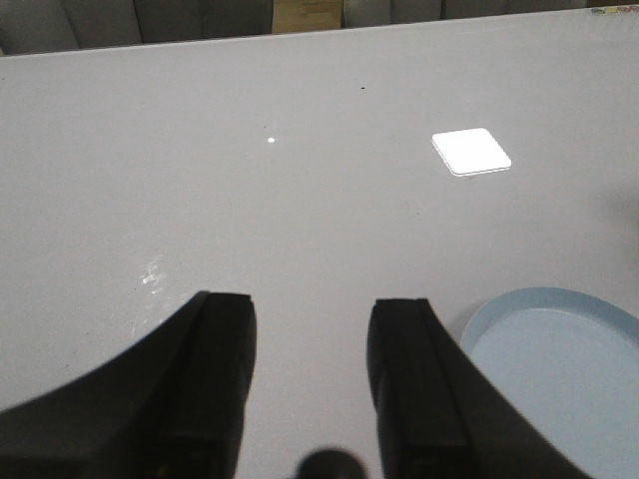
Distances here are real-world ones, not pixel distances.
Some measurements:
Pixel (266, 160) from pixel (232, 273), distance? No need to be exact.
Approx. 172 mm
Calculate the distance from pixel (221, 253) to pixel (27, 26). No need to be exact.
Approx. 649 mm
Estimate depth: pixel (27, 26). No need to be exact.
Approx. 836 mm
Could you estimate how far pixel (232, 273) is from the camera? No need to be exact.
Approx. 458 mm
Estimate the distance between the camera and pixel (309, 392). No need to be exact.
Approx. 378 mm
Which is farther from the spot the photo was taken from, pixel (266, 160) or pixel (29, 396)?
Pixel (266, 160)
Find the distance between pixel (479, 206) and the camera. No need to be exact.
Approx. 531 mm
What's the distance from my viewpoint to pixel (221, 253)? No need to be exact.
Approx. 475 mm
